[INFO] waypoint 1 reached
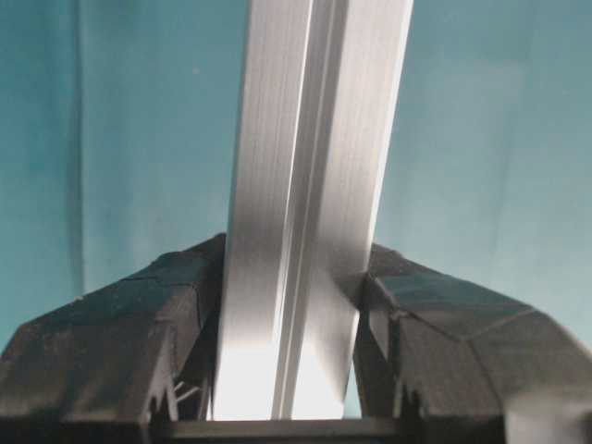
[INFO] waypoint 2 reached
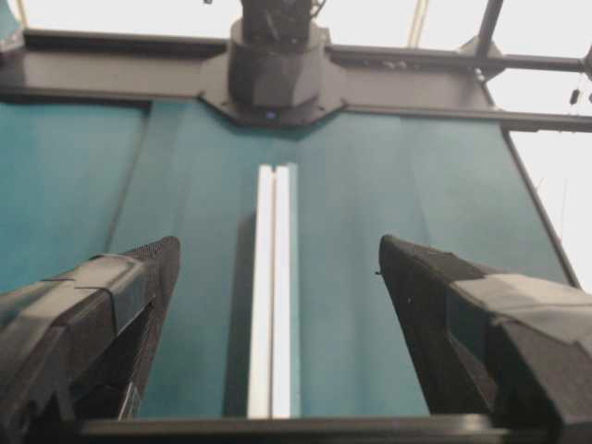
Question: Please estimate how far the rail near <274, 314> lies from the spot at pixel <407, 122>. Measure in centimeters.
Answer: About 34.5 cm

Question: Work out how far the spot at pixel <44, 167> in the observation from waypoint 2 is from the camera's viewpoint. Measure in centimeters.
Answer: About 61.2 cm

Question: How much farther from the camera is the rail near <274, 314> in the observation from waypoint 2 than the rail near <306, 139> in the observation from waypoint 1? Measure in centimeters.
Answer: 36.4 cm

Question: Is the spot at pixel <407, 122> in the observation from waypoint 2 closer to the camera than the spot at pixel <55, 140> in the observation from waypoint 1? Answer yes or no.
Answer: No

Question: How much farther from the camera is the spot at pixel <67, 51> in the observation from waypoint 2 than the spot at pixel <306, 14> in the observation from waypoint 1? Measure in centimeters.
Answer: 63.1 cm

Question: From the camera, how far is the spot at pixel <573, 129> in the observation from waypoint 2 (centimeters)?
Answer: About 73.4 cm

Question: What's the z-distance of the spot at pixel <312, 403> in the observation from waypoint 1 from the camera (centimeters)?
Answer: About 13.2 cm

